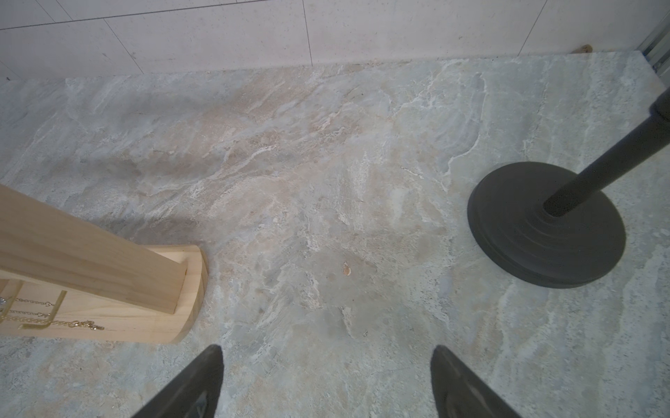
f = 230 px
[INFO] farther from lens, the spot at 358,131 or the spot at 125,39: The spot at 125,39.
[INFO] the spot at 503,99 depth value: 11.3 inches.
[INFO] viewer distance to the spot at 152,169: 12.5 inches.
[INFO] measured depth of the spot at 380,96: 12.5 inches.
